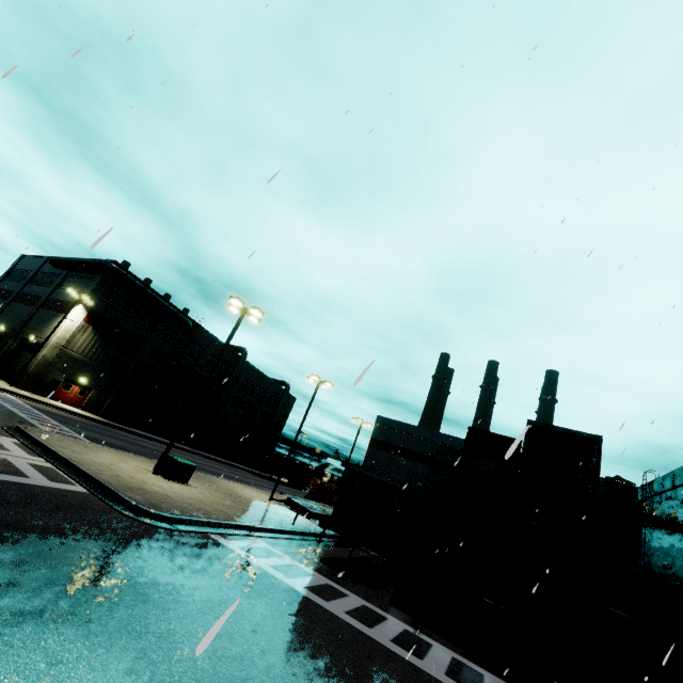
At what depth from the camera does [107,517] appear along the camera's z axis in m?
9.41

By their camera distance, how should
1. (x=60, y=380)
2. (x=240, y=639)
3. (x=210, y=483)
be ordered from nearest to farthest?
1. (x=240, y=639)
2. (x=210, y=483)
3. (x=60, y=380)

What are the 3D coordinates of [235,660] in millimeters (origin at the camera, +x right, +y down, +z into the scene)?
(-1709, 5127, 5496)

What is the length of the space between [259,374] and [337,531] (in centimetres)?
4594

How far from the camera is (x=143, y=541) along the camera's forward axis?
875cm

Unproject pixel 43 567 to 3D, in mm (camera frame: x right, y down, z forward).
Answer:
(-5111, 3868, 5852)

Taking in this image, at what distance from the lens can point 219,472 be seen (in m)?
33.9

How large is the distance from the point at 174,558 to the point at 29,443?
989cm

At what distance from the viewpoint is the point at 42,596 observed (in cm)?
511

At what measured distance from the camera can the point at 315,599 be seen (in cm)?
972

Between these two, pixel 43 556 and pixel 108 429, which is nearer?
pixel 43 556

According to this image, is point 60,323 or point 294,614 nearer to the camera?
point 294,614

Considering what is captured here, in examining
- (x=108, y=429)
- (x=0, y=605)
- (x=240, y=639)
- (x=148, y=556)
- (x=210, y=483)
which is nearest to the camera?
(x=0, y=605)

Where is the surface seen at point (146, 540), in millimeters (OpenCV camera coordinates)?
(-5079, 5191, 8906)

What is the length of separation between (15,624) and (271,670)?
3.72 metres

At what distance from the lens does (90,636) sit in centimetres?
470

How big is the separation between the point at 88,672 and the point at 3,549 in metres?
3.35

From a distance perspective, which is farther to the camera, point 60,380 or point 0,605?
point 60,380

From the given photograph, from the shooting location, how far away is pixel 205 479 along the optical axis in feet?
73.6

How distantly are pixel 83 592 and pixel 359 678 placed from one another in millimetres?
5178

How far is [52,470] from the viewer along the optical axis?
1166 centimetres

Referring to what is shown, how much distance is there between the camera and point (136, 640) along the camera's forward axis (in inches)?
196

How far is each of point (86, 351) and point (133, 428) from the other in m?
10.8
